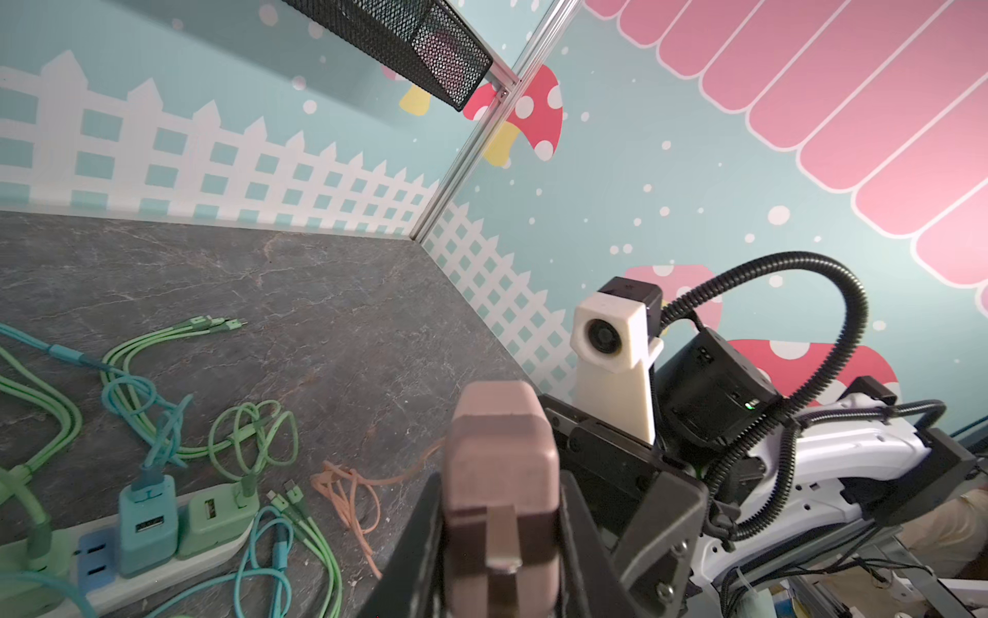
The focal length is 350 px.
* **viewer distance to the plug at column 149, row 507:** 22.4 centimetres
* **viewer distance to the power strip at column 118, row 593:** 22.5 centimetres
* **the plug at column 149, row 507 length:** 5.6 centimetres
